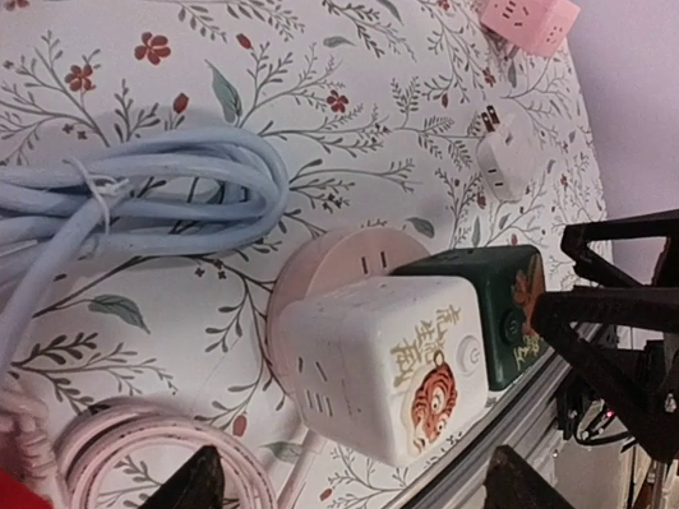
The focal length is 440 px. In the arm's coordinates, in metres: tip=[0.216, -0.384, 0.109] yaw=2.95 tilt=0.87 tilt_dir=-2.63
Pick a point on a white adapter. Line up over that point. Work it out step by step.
White adapter: pixel (386, 350)
Spot straight below the gripper: (191, 386)
Error right in the picture: about 0.028 m
Error up in the picture: about 0.026 m
Picture right, in the arm's axes = (cos(yaw), sin(yaw)) = (cos(2.95), sin(2.95)) = (-0.982, 0.190)
Picture up, in the arm's axes = (-sin(yaw), cos(yaw)) = (-0.190, -0.982)
Move = error right * picture right + error up * picture up = 0.028 * (-0.982, 0.190) + 0.026 * (-0.190, -0.982) = (-0.032, -0.020) m
Goal = tip + move = (0.216, -0.384) + (-0.032, -0.020) = (0.184, -0.404) m
Length of the move = sqrt((-0.032)^2 + (-0.020)^2) = 0.038 m
Already lined up (within 0.02 m)? 0.038 >= 0.02, so no
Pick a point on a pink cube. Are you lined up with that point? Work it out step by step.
Pink cube: pixel (527, 12)
Spot straight below the gripper: (191, 386)
Error right in the picture: about 0.236 m
Error up in the picture: about 0.268 m
Picture right, in the arm's axes = (cos(yaw), sin(yaw)) = (cos(2.95), sin(2.95)) = (-0.982, 0.190)
Picture up, in the arm's axes = (-sin(yaw), cos(yaw)) = (-0.190, -0.982)
Move = error right * picture right + error up * picture up = 0.236 * (-0.982, 0.190) + 0.268 * (-0.190, -0.982) = (-0.283, -0.218) m
Goal = tip + move = (0.216, -0.384) + (-0.283, -0.218) = (-0.067, -0.602) m
Length of the move = sqrt((-0.283)^2 + (-0.218)^2) = 0.357 m
Lined up (within 0.02 m)? 0.357 >= 0.02, so no
